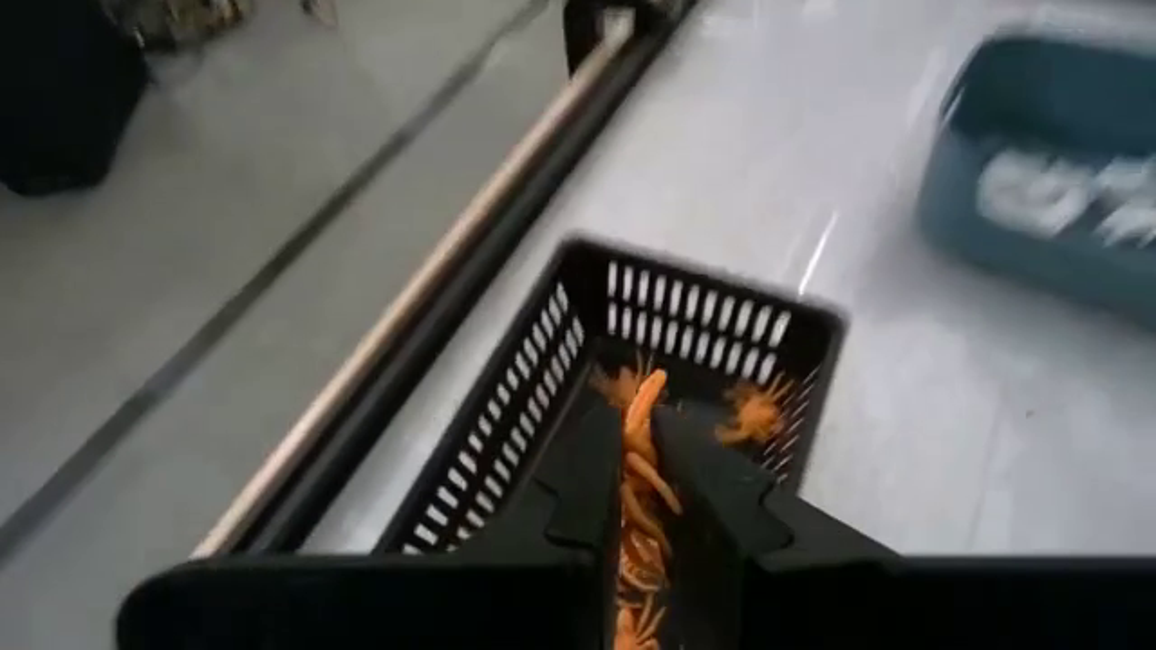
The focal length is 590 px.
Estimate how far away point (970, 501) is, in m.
0.212
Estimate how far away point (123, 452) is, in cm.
120.4
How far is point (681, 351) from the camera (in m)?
0.246
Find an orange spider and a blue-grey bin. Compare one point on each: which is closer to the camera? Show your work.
Orange spider: pixel (755, 425), depth ≈ 22.7 cm
Blue-grey bin: pixel (1050, 92), depth ≈ 27.3 cm
Depths: 22.7 < 27.3
Answer: orange spider
